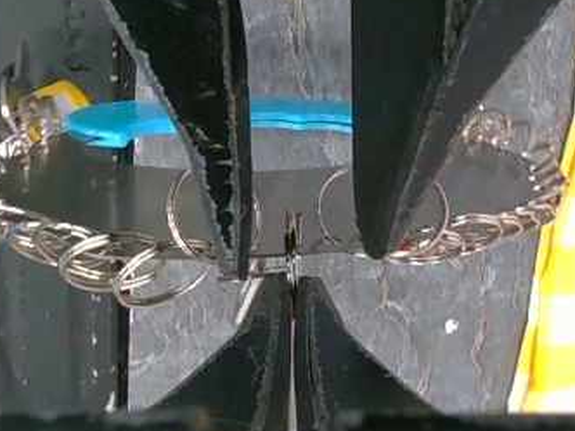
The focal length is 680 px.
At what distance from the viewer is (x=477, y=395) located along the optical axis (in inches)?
13.38

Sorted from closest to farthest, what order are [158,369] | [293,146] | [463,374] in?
[293,146] < [158,369] < [463,374]

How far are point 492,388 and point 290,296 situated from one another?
240 mm

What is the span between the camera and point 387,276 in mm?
311

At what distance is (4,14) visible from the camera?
25.3 centimetres

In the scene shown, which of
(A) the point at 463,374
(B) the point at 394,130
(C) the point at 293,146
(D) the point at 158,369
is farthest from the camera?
(A) the point at 463,374

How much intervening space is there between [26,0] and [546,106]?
0.714ft

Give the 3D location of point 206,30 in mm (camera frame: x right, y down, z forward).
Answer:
(-9, -21, 76)

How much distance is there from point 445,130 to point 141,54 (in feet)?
0.15

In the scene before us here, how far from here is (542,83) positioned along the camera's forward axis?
28.9cm

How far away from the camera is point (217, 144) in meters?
0.09

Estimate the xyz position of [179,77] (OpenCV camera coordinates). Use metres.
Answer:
(-0.013, -0.017, 0.082)

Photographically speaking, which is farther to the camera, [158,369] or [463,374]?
[463,374]

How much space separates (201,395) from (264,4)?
208 mm

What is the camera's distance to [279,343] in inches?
4.22

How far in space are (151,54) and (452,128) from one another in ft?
0.15

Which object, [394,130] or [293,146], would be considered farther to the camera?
[293,146]

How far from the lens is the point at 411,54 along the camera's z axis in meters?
0.10

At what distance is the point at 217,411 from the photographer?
0.265 feet

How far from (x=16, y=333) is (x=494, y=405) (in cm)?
23.2

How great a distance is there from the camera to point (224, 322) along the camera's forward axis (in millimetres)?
309

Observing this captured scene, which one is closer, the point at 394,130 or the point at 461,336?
the point at 394,130

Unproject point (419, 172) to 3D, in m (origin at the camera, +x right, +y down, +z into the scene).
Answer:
(0.021, -0.007, 0.107)
